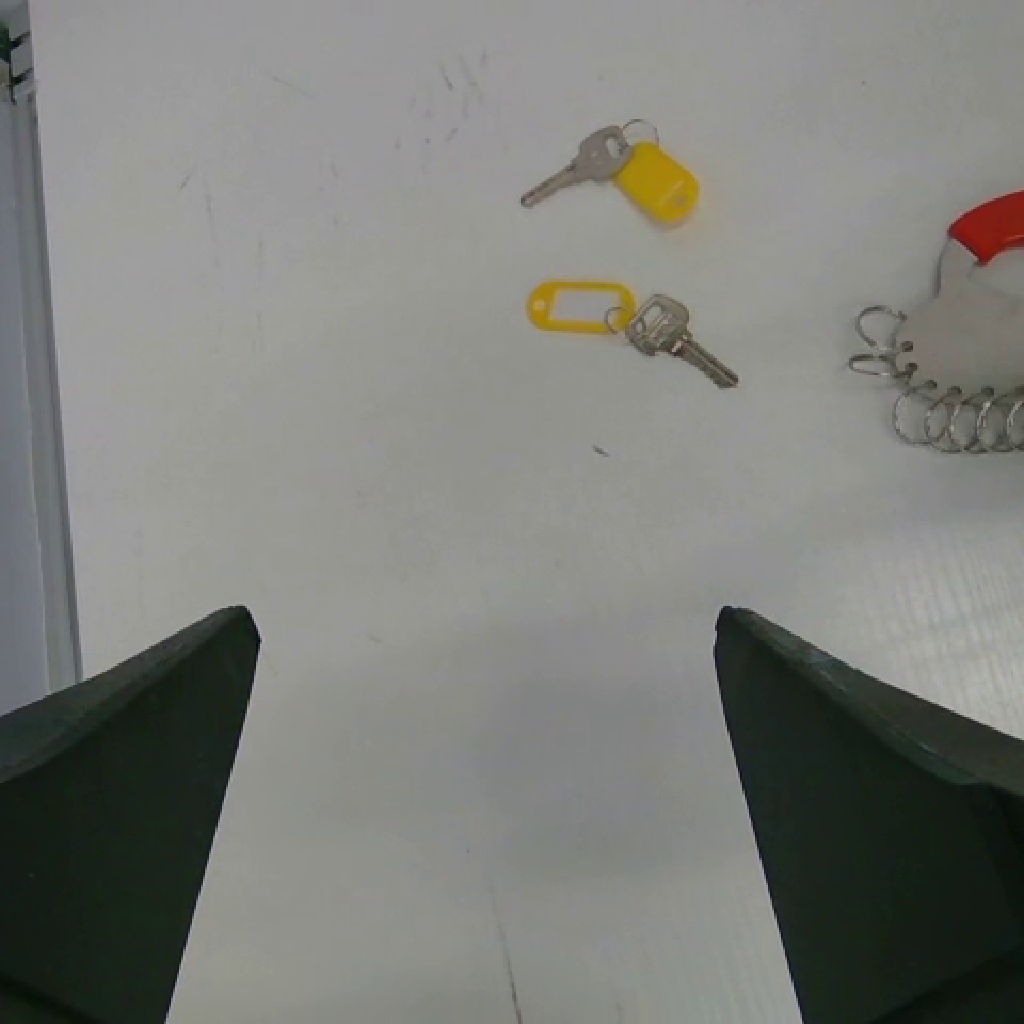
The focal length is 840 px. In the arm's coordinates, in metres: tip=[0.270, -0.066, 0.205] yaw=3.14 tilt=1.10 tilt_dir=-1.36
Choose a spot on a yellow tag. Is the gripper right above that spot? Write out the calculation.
Yellow tag: at (664, 190)
Where the gripper would land: (678, 648)
Error right in the picture ≈ 0.004 m
Error up in the picture ≈ 0.189 m
Picture right, in the arm's axes = (cos(yaw), sin(yaw)) = (cos(3.14), sin(3.14)) = (-1.000, 0.002)
Picture up, in the arm's axes = (-sin(yaw), cos(yaw)) = (-0.002, -1.000)
Move = error right · picture right + error up · picture up = 0.004 · (-1.000, 0.002) + 0.189 · (-0.002, -1.000) = (-0.004, -0.189) m
Goal = tip + move = (0.270, -0.066) + (-0.004, -0.189) = (0.266, -0.255) m
Length of the move = √((-0.004)² + (-0.189)²) = 0.189 m
Lined up (within 0.02 m)? 0.189 ≥ 0.02, so no
